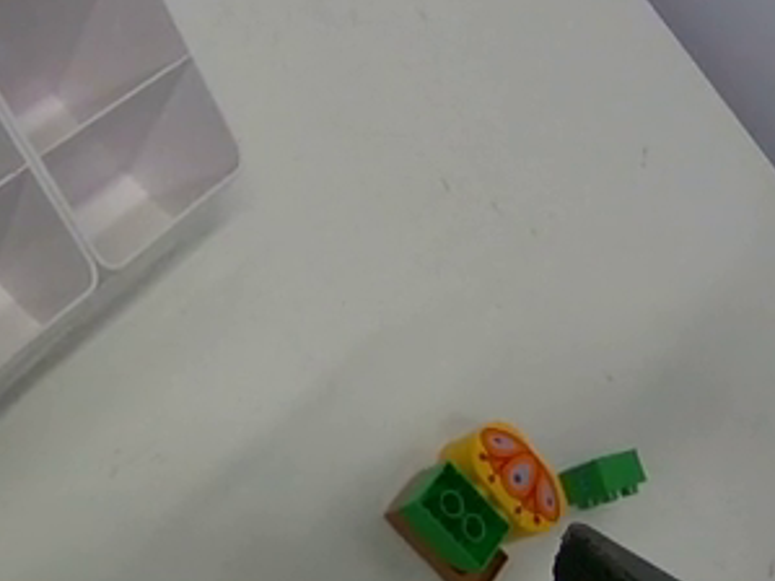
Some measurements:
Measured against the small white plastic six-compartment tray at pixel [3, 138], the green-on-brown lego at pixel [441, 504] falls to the right in the image.
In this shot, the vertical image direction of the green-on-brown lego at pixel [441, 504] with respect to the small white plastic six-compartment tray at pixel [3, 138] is down.
